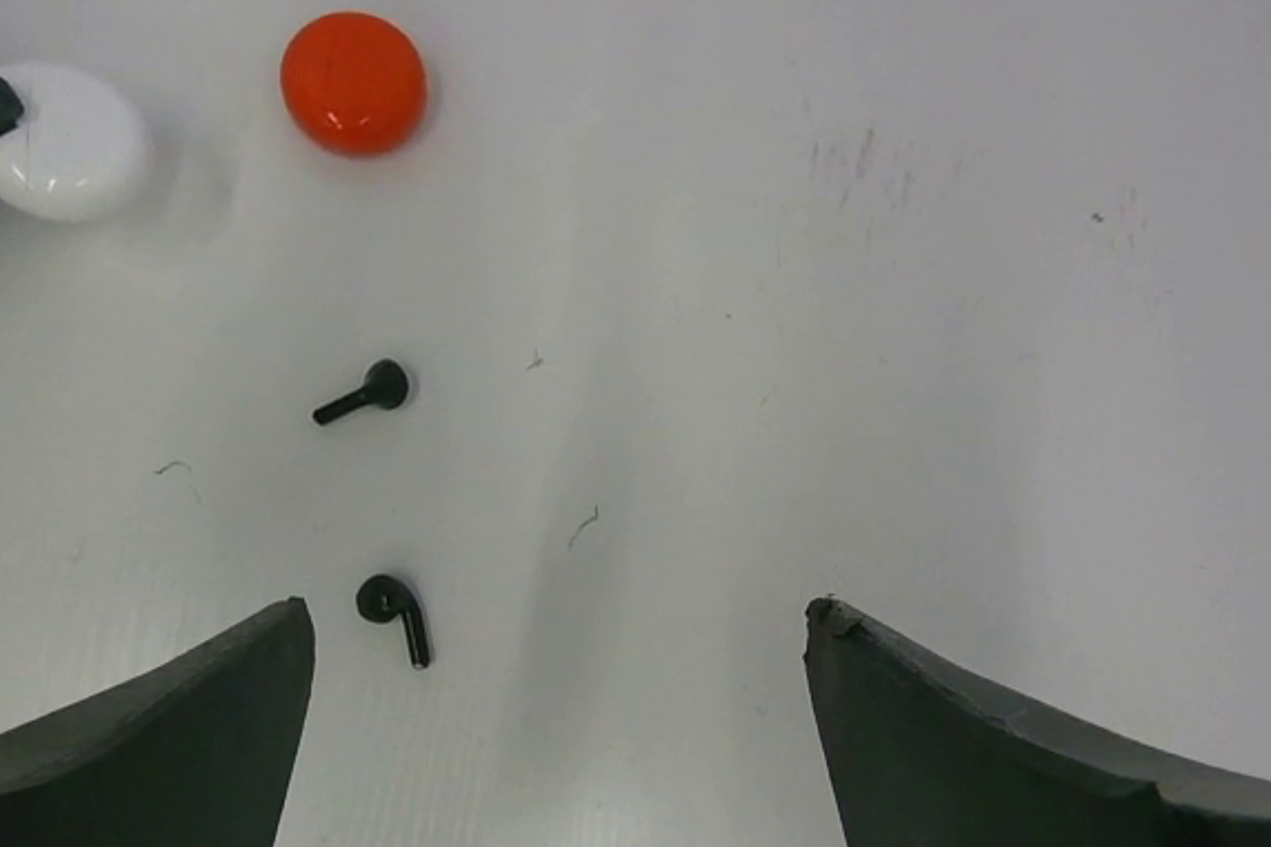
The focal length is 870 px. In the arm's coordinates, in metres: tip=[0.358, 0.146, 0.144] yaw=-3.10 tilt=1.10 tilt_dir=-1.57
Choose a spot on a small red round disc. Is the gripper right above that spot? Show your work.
Small red round disc: at (354, 72)
Spot straight below the gripper: (524, 656)
Gap right in the picture ≈ -0.061 m
Gap up in the picture ≈ 0.193 m
Picture right, in the arm's axes = (cos(yaw), sin(yaw)) = (cos(-3.10), sin(-3.10)) = (-0.999, -0.042)
Picture up, in the arm's axes = (-sin(yaw), cos(yaw)) = (0.042, -0.999)
Move = gap right * picture right + gap up * picture up = -0.061 * (-0.999, -0.042) + 0.193 * (0.042, -0.999) = (0.069, -0.190) m
New position = tip + move = (0.358, 0.146) + (0.069, -0.190) = (0.427, -0.044) m
Distance to move = sqrt(0.069^2 + (-0.190)^2) = 0.202 m
Lined up (within 0.02 m)? 0.202 >= 0.02, so no
